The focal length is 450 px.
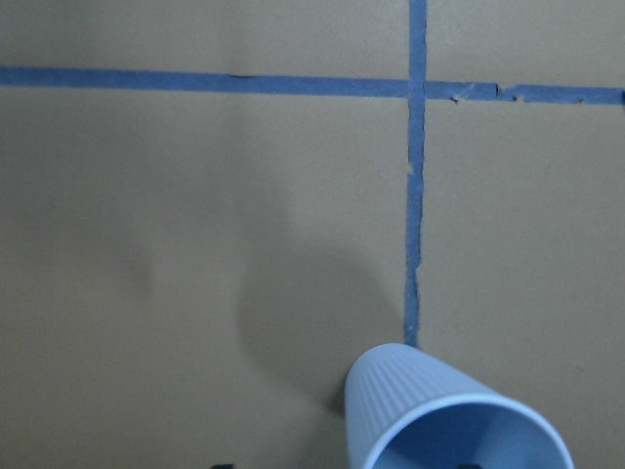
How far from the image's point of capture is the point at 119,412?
25.3cm

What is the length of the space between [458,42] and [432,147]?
0.198 feet

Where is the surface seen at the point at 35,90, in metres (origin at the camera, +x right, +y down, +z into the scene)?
(-0.146, -0.077, 0.238)

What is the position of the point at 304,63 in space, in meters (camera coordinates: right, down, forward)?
(-0.005, -0.096, 0.250)

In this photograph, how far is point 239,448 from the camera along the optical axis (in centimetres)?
26.0

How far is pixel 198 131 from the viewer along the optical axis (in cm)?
24.7

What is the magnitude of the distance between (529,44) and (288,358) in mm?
227

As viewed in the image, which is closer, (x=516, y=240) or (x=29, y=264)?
(x=29, y=264)

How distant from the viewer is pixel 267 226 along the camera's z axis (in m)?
0.254

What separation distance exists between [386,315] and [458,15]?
175mm

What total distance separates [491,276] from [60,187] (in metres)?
0.247

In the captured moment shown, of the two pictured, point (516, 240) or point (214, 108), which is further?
point (516, 240)

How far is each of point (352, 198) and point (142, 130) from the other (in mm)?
120

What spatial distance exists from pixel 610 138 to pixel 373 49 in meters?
0.151

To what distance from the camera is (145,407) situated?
0.833 ft

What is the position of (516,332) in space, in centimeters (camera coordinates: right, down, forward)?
(12.1, 5.7, 27.1)

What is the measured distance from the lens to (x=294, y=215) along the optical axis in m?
0.255

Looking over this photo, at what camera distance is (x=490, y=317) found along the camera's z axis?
26.9 cm

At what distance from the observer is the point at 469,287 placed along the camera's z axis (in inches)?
10.51

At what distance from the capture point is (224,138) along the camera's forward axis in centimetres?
24.9
